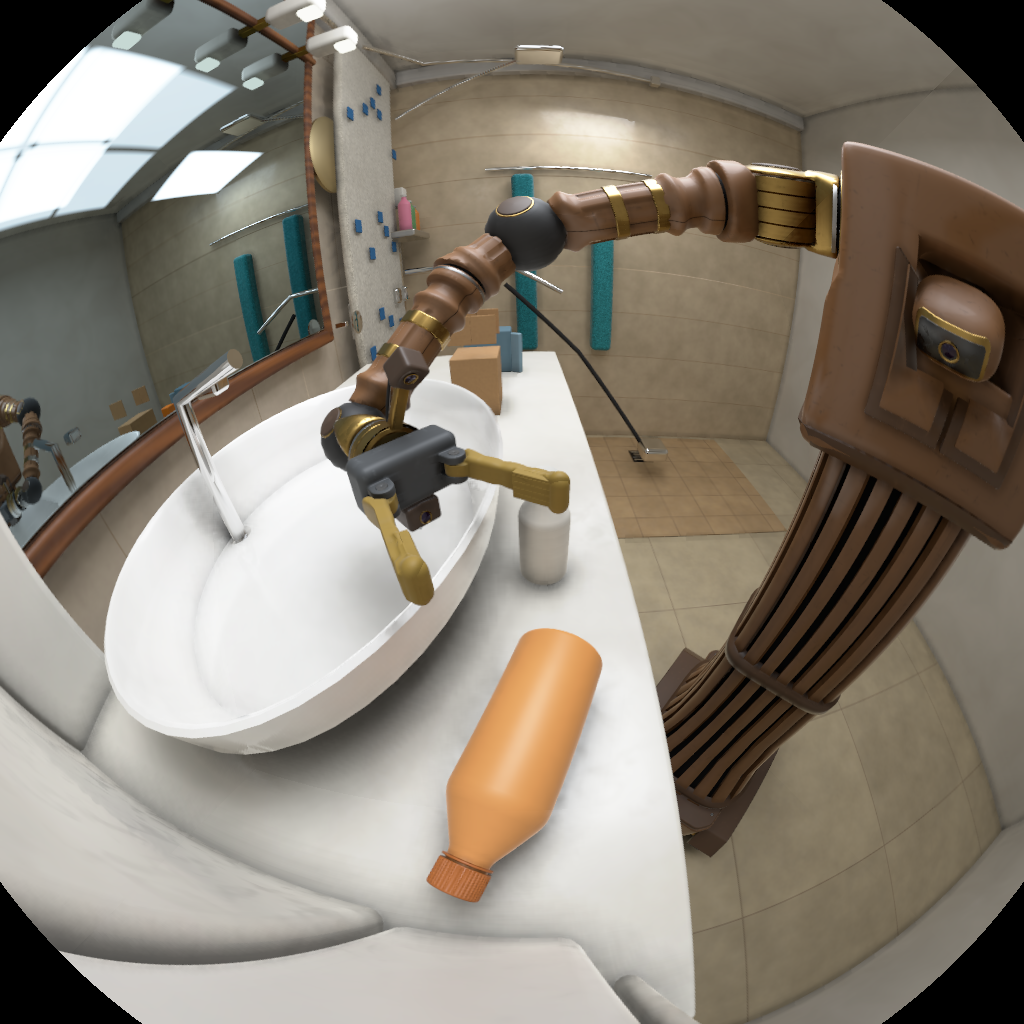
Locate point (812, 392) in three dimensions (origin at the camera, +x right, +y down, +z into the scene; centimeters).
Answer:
(32.2, -12.8, 30.5)

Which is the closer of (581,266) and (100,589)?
(100,589)

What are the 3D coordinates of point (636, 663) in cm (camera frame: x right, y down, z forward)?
(11.8, 14.3, 32.8)

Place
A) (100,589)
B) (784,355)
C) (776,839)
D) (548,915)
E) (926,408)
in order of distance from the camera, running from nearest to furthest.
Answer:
1. (548,915)
2. (926,408)
3. (100,589)
4. (776,839)
5. (784,355)

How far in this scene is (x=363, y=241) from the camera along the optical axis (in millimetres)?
1256

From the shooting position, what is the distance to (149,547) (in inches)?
12.69

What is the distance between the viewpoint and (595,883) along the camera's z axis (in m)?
0.173

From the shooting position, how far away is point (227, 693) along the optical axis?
0.279 metres

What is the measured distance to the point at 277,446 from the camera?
1.945 feet

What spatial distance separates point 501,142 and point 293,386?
1925mm

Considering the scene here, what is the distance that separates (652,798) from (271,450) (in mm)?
729

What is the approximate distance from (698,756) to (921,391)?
0.865 meters

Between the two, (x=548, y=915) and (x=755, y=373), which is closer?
(x=548, y=915)

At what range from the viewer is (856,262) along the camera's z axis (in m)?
0.197

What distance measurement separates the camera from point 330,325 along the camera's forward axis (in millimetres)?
1195

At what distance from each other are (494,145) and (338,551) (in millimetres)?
2462

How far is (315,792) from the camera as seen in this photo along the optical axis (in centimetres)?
22.6

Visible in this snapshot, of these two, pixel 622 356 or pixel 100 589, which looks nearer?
pixel 100 589

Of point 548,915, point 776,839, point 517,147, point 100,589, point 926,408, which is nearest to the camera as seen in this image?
point 548,915

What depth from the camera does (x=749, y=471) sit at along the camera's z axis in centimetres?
226.0

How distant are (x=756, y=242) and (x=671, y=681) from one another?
270.4 cm

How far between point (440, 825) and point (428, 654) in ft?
0.545

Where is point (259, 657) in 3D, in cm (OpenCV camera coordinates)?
(-26.6, 15.3, 31.9)
